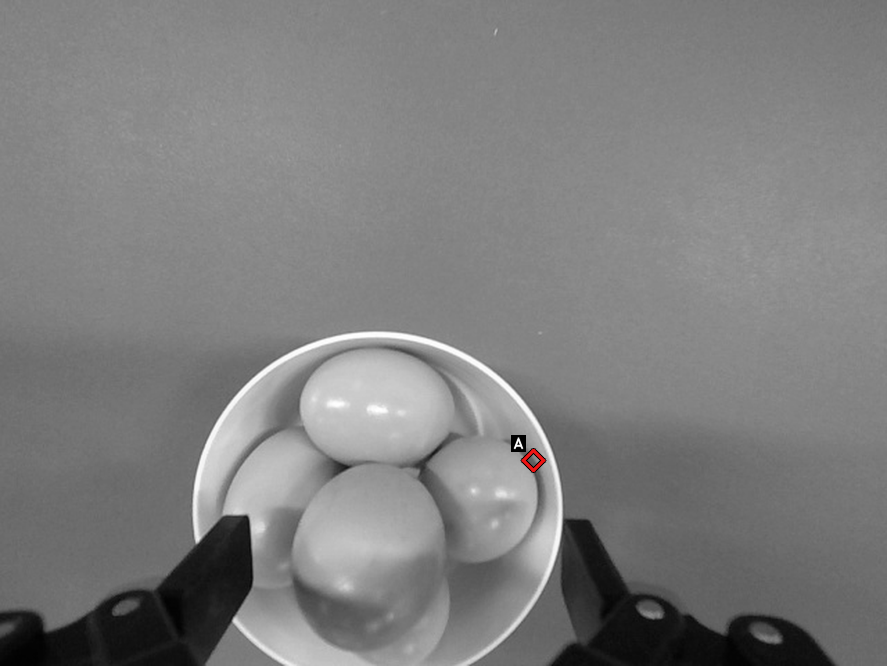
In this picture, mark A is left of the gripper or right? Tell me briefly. Right, that's it.
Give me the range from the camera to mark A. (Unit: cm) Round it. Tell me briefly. Estimated at 18 cm.
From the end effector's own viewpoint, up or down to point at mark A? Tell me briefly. Needs to go up.
